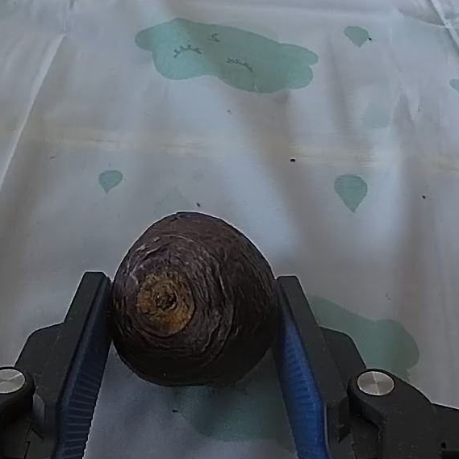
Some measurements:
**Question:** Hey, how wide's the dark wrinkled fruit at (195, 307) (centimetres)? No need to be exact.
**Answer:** approximately 4 cm

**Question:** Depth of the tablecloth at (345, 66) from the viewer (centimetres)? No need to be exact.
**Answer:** approximately 19 cm

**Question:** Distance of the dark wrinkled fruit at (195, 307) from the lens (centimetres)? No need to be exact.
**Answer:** approximately 10 cm

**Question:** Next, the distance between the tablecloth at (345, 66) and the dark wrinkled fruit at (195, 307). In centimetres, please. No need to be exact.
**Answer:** approximately 13 cm

